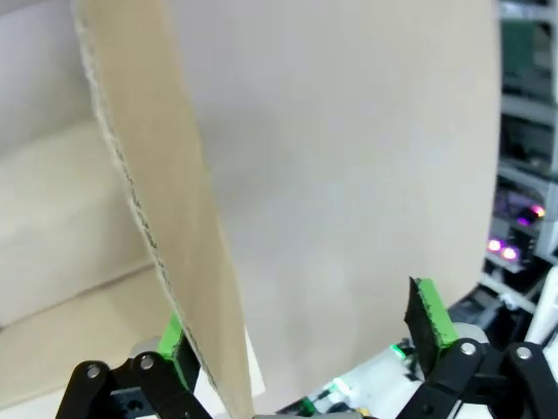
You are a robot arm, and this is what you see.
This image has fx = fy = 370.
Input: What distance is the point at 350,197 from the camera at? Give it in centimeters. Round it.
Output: 41 cm
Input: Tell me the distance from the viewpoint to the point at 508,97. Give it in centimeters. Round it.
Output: 111 cm
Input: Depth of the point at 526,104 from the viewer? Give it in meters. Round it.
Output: 1.06 m
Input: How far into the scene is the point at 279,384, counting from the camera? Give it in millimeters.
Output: 480 mm
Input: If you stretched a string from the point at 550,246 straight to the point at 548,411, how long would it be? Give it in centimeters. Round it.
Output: 144 cm
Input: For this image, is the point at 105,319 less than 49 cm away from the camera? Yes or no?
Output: yes
